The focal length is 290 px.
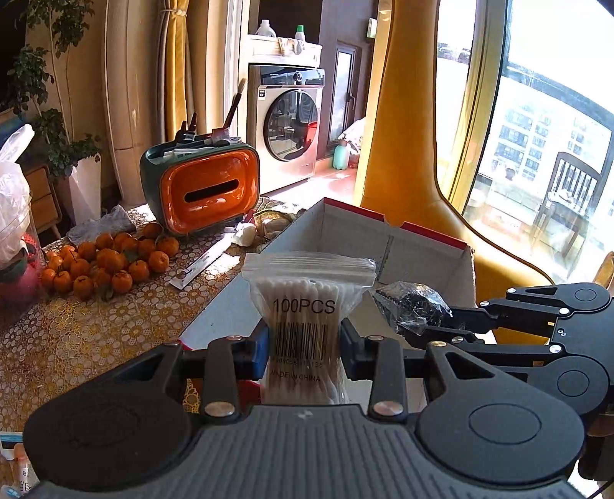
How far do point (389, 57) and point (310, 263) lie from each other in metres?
0.571

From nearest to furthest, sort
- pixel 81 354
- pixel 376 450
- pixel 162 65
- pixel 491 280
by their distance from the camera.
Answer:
1. pixel 376 450
2. pixel 81 354
3. pixel 491 280
4. pixel 162 65

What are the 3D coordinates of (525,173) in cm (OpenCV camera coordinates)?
(164.6, -60.3, 160.2)

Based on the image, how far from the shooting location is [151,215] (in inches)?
20.91

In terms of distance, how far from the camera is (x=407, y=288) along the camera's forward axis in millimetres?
208

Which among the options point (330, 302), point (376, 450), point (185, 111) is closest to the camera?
point (376, 450)

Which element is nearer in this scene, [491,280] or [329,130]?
[491,280]

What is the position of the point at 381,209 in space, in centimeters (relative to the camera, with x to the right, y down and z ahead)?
(18.2, -10.8, 65.4)

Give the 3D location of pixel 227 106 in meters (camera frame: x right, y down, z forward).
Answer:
(-0.390, -0.752, 1.288)

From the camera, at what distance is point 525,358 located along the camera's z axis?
0.356ft

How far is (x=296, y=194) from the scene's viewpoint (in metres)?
1.901

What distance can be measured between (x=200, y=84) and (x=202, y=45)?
206mm

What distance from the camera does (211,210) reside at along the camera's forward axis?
1.523 feet

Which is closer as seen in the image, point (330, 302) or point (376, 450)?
point (376, 450)

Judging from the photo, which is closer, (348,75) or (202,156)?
(202,156)

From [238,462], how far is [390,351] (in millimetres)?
62

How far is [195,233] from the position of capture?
0.490 meters

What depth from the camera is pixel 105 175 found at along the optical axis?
1347mm

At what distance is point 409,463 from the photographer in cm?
4.1

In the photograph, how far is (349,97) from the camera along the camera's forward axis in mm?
2208

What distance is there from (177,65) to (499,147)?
218.8cm

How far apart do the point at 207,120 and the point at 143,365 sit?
146.1 centimetres

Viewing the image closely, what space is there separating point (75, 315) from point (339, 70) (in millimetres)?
2324
